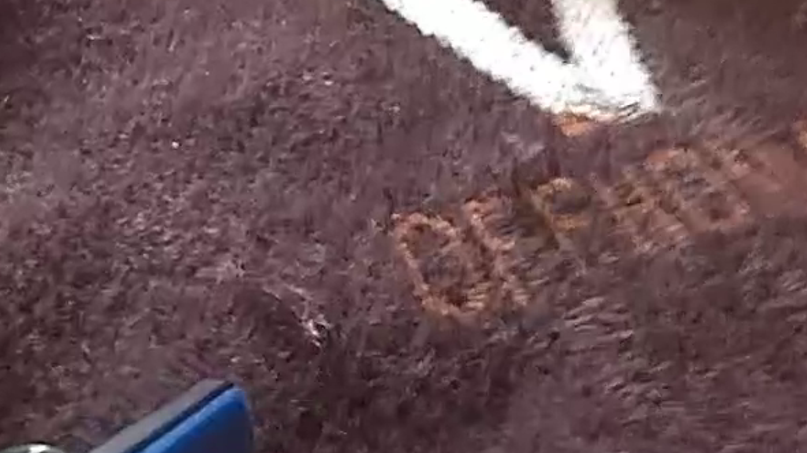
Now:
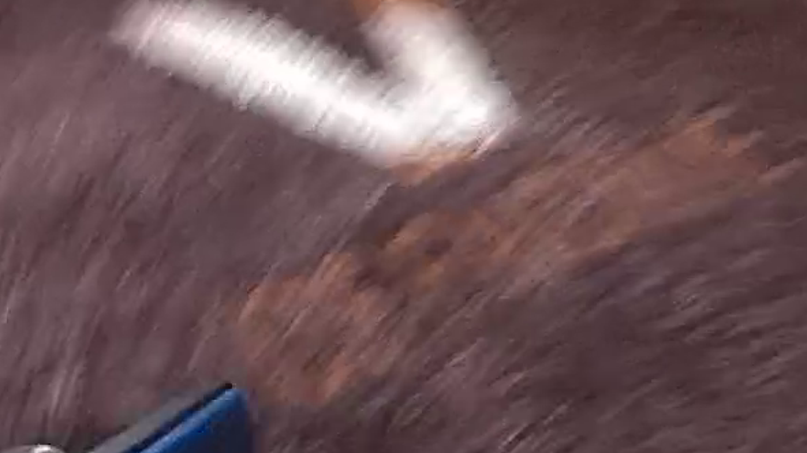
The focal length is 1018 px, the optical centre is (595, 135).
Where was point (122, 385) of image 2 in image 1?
[283, 280]
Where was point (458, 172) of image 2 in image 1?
[604, 138]
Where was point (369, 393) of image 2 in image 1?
[503, 322]
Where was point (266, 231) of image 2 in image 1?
[427, 163]
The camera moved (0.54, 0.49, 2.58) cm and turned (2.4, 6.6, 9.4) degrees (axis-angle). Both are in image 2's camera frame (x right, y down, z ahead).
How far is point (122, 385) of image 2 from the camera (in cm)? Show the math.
In image 1: (283, 280)
Lens distortion: too large to triangulate
Estimated depth ≈ 16.9 cm
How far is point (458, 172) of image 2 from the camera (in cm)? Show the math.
In image 1: (604, 138)
Lens distortion: small
With the camera's turn undone = (604, 138) rotated by (-2.4, -6.6, -9.4) degrees = (491, 189)
Disparity in x = 491 - 458 = 33 px
Pixels from centre = 491 - 595 = -104 px
Depth = (focal length × move right - pixels from centre × move ahead) / disparity = (1018 × 0.54 - (-104) × 2.58) / 33 = (549.72 - (-268.32)) / 33 = 818.04 / 33 = 24.8 cm
